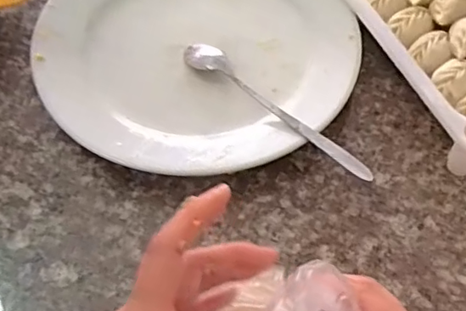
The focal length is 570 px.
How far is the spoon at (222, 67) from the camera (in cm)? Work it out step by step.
Opposite edges: (184, 50), (372, 173)
True span across the line of sight ≈ 16.4 cm
Span in the image = sqrt((372 - 184)^2 + (173 - 50)^2) = 225 px
Depth = focal length * true span / span in the image = 570 * 16.4 / 225 = 41.5 cm
